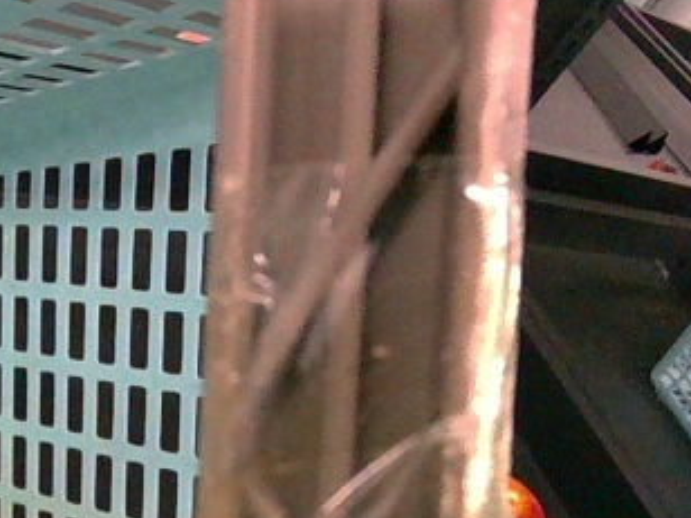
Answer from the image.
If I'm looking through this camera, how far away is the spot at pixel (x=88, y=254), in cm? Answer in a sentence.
The camera sees the spot at pixel (x=88, y=254) at a depth of 30.5 centimetres.
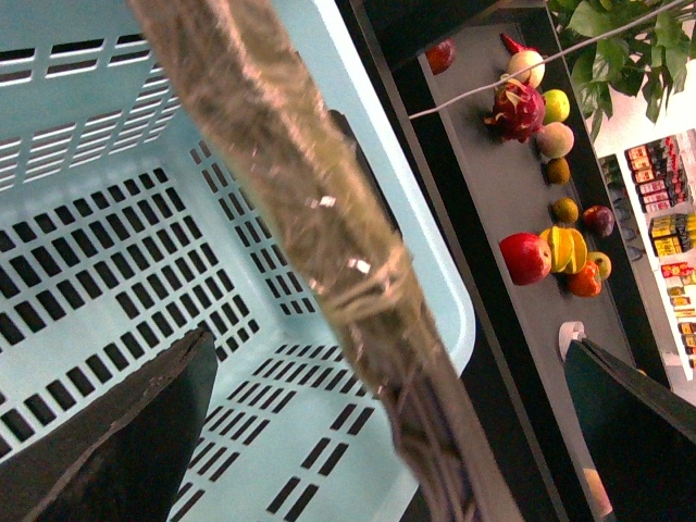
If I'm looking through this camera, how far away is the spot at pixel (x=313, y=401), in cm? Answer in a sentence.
The camera sees the spot at pixel (x=313, y=401) at a depth of 31.3 centimetres.
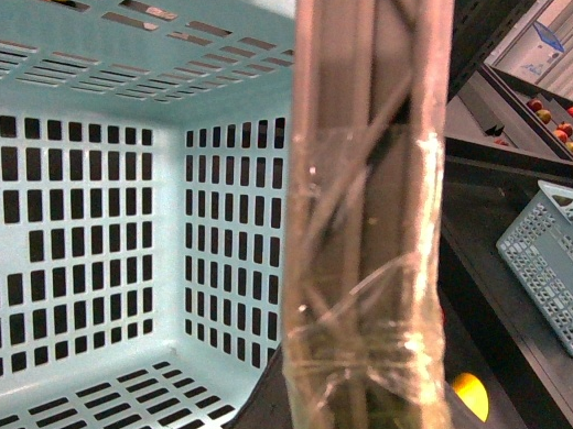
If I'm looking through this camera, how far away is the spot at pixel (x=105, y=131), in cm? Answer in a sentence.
The camera sees the spot at pixel (x=105, y=131) at a depth of 31.9 centimetres.
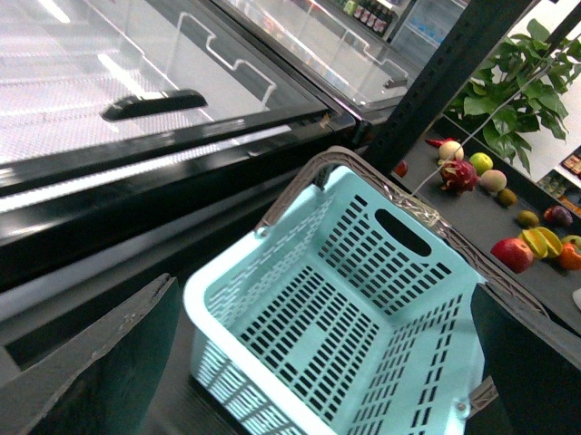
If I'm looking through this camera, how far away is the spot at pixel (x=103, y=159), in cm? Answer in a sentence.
The camera sees the spot at pixel (x=103, y=159) at a depth of 43.3 centimetres.
